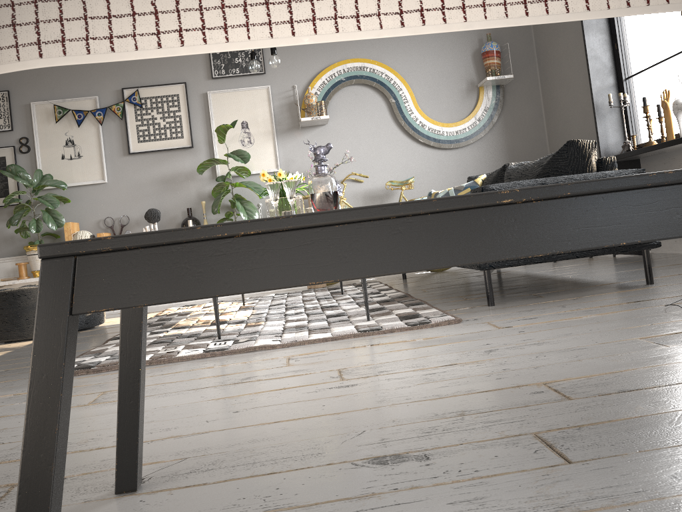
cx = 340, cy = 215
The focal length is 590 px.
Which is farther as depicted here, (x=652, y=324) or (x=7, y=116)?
(x=7, y=116)

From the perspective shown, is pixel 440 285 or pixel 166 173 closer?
pixel 440 285

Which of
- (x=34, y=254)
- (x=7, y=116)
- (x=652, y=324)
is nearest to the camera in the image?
(x=652, y=324)

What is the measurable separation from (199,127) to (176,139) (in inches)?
9.3

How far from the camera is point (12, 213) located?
525cm

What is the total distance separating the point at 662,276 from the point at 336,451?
8.73ft

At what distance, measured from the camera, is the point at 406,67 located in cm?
561

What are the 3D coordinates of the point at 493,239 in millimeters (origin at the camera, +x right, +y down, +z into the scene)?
(199, 31, 766)

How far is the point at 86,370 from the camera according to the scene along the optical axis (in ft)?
7.69

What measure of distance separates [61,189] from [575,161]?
409cm

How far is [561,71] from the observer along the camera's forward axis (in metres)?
5.27

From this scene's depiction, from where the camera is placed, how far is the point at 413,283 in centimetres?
452

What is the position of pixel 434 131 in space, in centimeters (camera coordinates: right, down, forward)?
(88, -80, 556)

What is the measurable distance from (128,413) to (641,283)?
273 centimetres

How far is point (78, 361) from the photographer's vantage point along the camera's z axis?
8.35 feet

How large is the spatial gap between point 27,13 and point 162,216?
5.00 m

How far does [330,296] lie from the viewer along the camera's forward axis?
4086 millimetres

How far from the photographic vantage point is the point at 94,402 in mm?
1852

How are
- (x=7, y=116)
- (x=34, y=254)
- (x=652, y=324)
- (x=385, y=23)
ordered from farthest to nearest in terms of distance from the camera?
(x=7, y=116)
(x=34, y=254)
(x=652, y=324)
(x=385, y=23)

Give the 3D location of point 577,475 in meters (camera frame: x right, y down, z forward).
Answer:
(0.38, 0.41, 0.94)

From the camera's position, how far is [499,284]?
377 centimetres

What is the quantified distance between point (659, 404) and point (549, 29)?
484 cm

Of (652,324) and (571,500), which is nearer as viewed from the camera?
(571,500)
